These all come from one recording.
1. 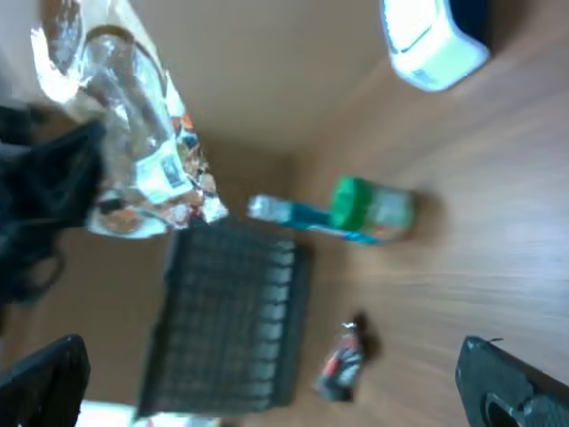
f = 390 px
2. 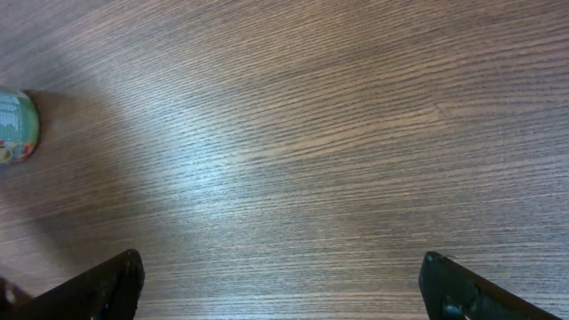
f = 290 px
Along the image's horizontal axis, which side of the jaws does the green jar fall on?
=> Left
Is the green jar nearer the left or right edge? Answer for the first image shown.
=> Right
